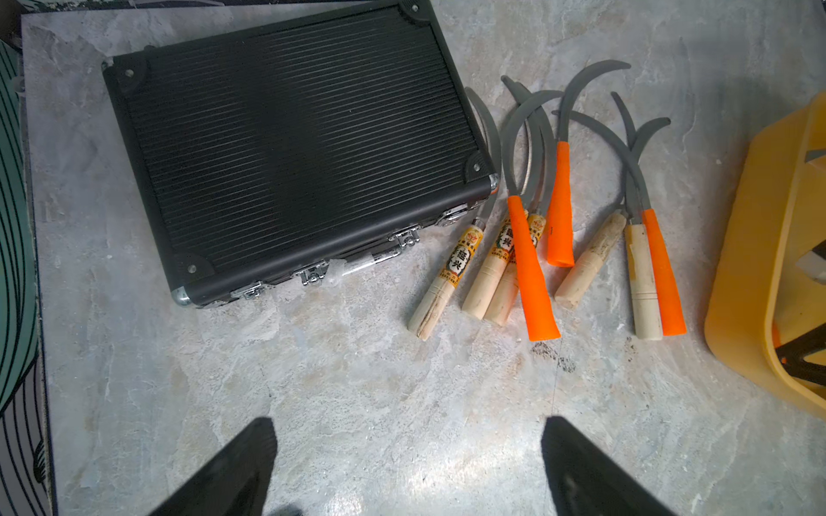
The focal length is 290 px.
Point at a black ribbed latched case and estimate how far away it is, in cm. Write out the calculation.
Location: (291, 152)
Opposite edges: (139, 189), (467, 100)
Apparent span = √((467 − 139)² + (189 − 100)²) = 340 px
True span ≈ 29.0 cm
Distance = focal length × true span / apparent span = 290 × 29.0 / 340 = 24.7 cm
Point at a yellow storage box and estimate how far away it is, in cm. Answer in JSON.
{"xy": [751, 250], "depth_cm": 34.2}
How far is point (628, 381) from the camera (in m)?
0.341
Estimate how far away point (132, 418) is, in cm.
26.2
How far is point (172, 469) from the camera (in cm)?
26.2
